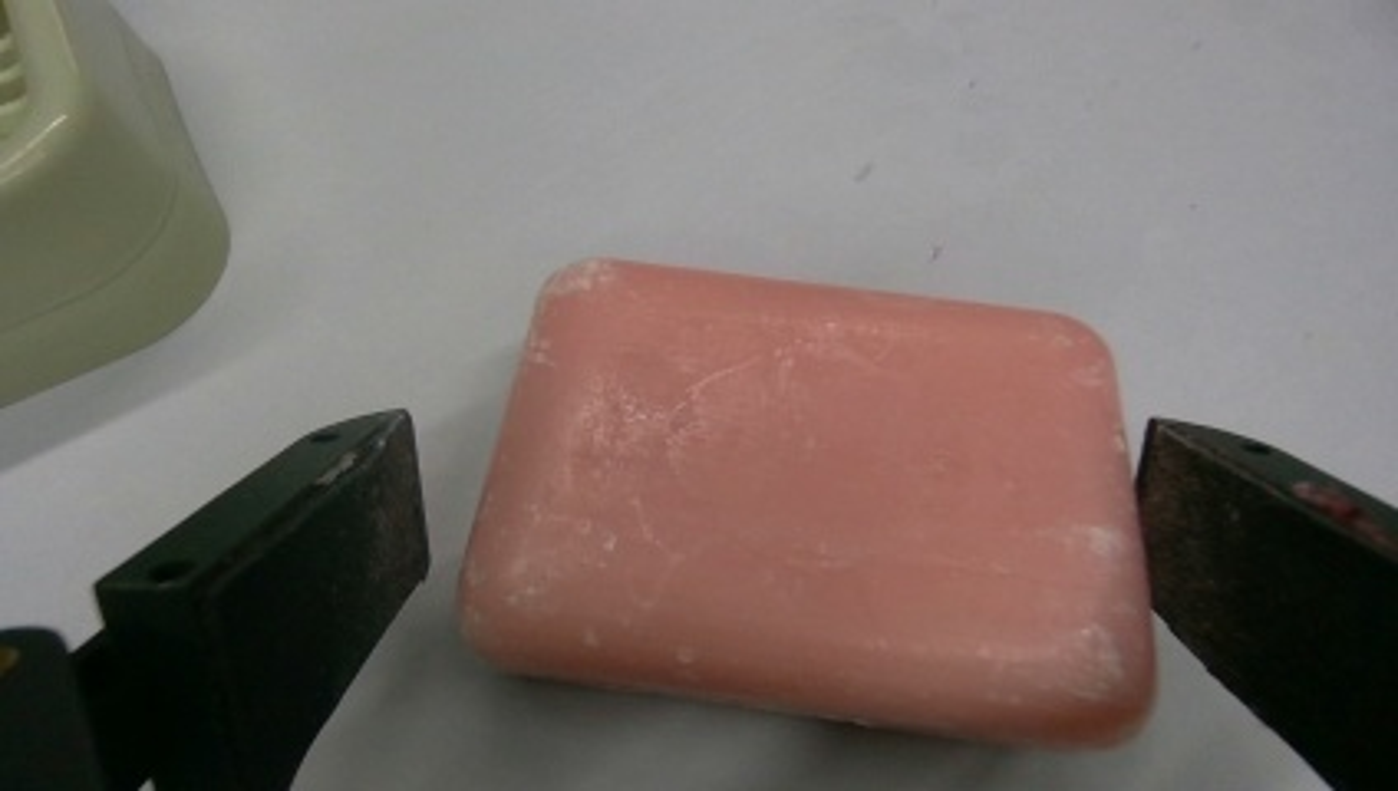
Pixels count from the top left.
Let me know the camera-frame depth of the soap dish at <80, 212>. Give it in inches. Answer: 4.0 inches
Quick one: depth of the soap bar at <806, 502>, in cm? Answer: 7.8 centimetres
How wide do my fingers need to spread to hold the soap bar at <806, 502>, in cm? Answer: 6.9 centimetres
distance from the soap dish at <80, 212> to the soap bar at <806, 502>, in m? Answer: 0.109 metres
